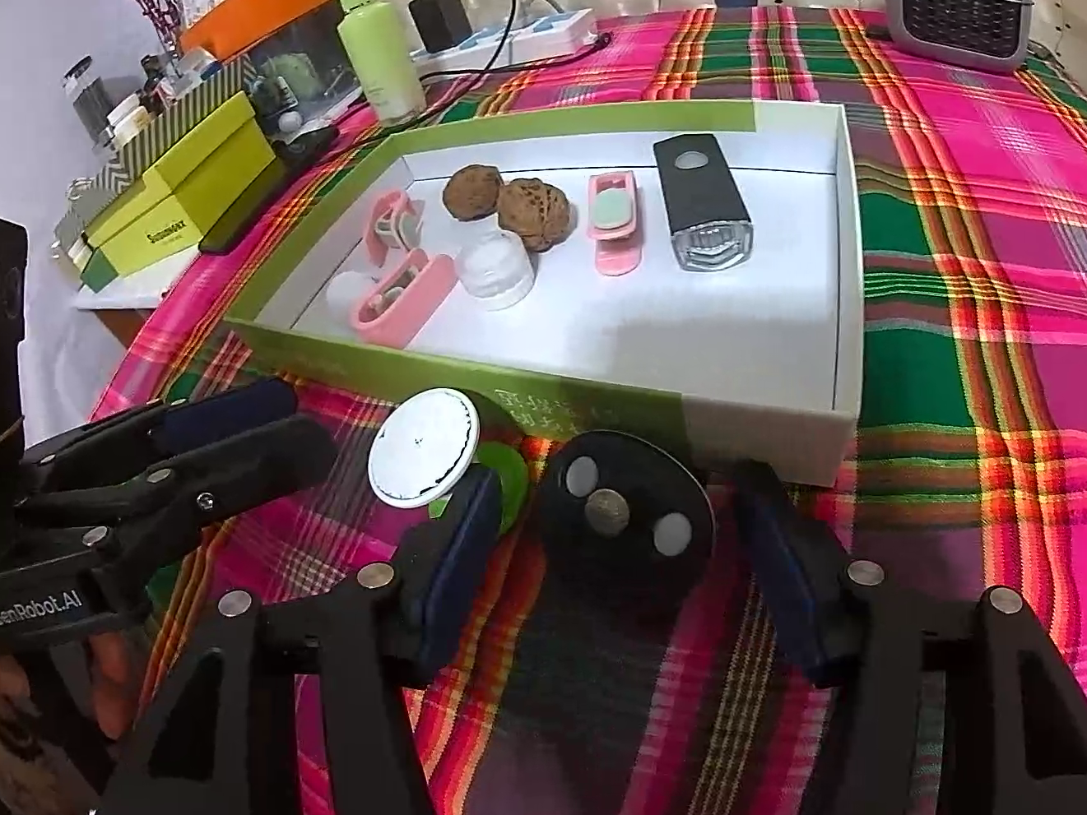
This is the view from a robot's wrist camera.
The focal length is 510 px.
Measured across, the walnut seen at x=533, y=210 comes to 3 centimetres.
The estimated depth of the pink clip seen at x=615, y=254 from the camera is 19 centimetres.
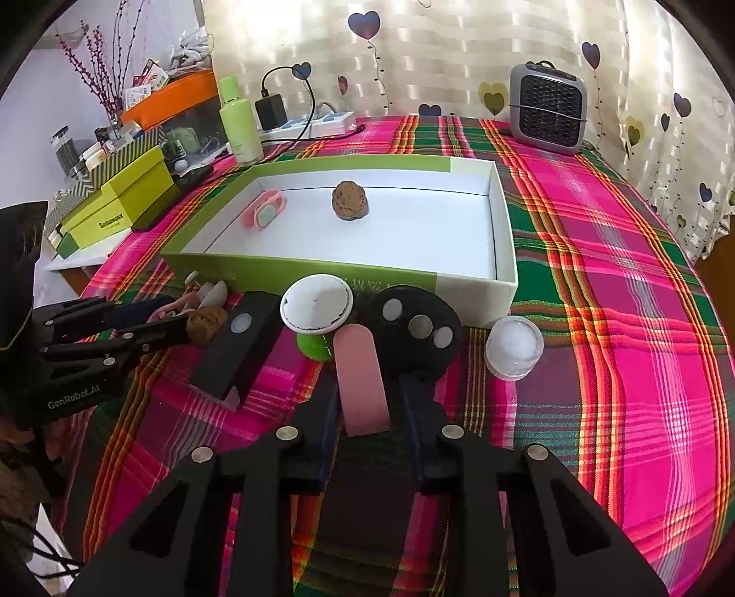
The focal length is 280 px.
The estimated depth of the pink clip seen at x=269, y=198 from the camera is 23 centimetres.
